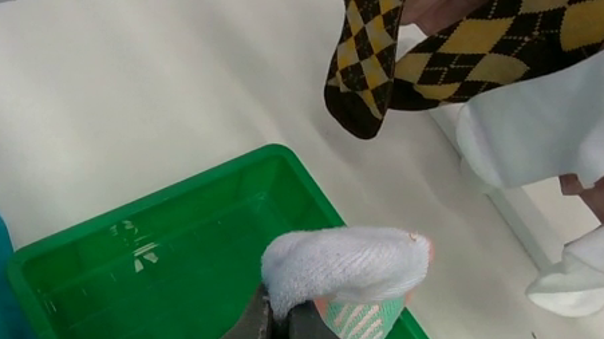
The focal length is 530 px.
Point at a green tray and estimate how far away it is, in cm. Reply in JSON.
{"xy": [126, 295], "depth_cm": 42.7}
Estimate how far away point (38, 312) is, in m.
0.348
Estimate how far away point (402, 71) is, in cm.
44.0
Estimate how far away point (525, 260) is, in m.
0.558
